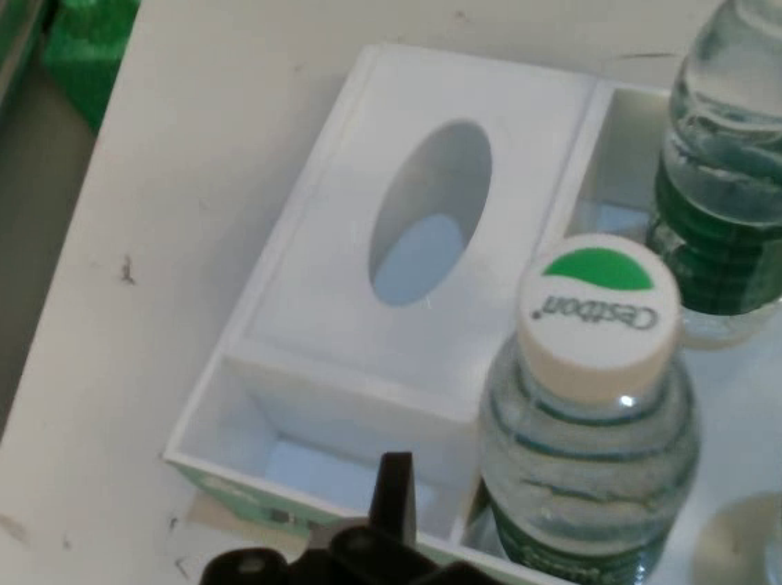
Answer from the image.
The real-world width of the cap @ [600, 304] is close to 31mm.
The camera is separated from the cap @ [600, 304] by 164mm.
